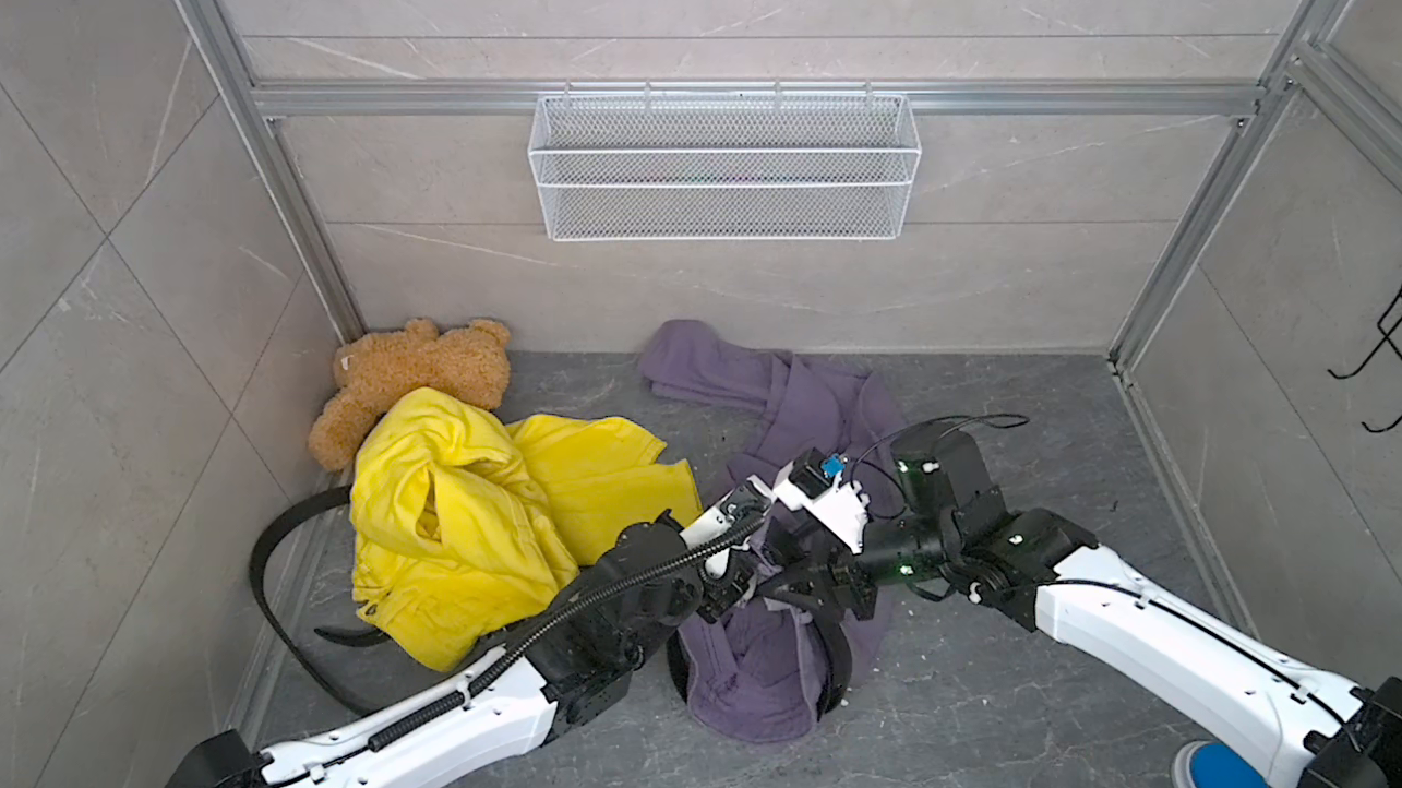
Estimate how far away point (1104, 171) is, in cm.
103.5
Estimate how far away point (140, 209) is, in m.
0.775
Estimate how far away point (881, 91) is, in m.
0.917
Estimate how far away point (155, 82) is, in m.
0.814
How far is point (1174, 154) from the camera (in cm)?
100.5
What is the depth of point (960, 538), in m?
0.624
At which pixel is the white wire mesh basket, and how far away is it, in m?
(622, 183), 0.951 m
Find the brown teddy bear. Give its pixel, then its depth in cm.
(474, 362), 108.8 cm
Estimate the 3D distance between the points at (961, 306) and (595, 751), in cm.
81.3
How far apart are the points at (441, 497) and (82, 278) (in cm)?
37.4
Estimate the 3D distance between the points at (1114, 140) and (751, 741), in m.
0.847
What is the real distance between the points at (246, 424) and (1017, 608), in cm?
87.4
